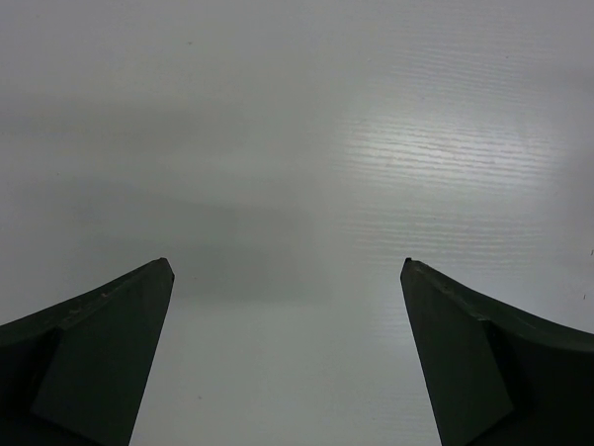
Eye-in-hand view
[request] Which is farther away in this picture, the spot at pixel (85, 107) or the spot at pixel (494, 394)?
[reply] The spot at pixel (85, 107)
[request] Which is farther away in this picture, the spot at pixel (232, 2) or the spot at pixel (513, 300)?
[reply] The spot at pixel (513, 300)
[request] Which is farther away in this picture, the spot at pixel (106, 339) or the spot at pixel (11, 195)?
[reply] The spot at pixel (11, 195)
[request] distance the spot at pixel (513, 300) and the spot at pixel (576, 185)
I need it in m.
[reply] 0.094 m
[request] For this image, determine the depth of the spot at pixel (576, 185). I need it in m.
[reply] 0.271 m
